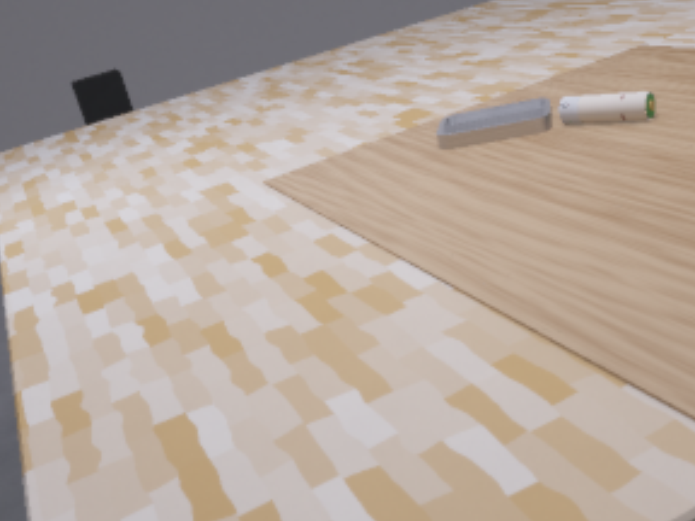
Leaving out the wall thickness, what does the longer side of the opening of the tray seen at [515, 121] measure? 8 cm
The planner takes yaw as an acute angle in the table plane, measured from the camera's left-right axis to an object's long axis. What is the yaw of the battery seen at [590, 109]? 38°
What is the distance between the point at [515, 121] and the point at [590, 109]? 6 cm
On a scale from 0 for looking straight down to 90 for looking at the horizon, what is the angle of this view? 69°
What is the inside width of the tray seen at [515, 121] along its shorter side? 6 cm
